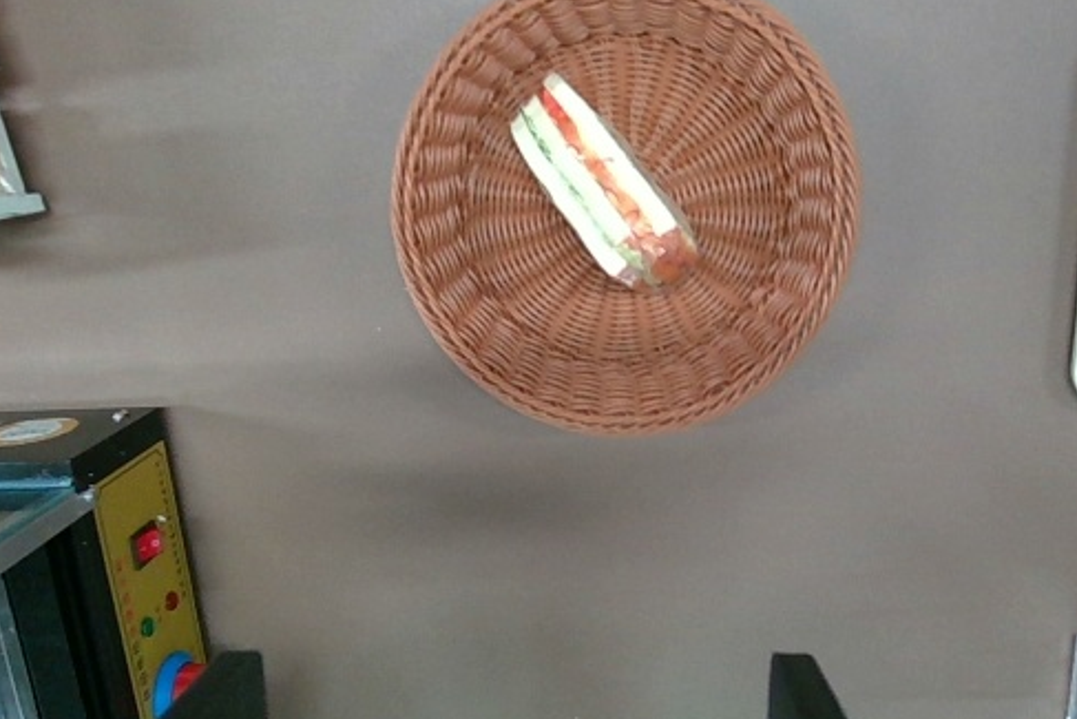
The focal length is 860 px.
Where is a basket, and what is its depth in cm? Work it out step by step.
Location: (722, 98)
Opposite edges: (459, 364), (792, 31)
Size in pixels = sqrt((792 - 459)^2 + (364 - 31)^2) = 471 px
Actual size ≈ 29.1 cm
Depth = focal length * actual size / size in pixels = 860 * 29.1 / 471 = 53.1 cm
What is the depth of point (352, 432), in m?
0.644
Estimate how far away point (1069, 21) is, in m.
0.553
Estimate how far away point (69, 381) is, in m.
0.639
